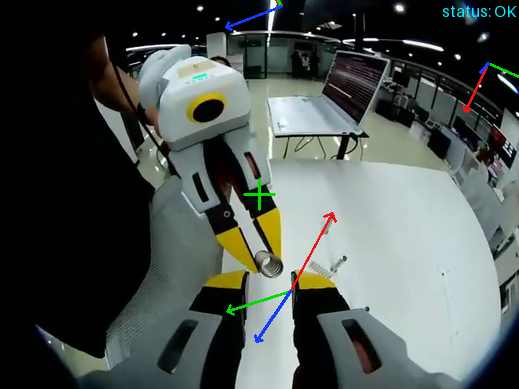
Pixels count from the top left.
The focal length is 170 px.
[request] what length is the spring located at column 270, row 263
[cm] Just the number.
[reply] 2.7
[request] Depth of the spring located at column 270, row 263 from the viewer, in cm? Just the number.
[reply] 13.5
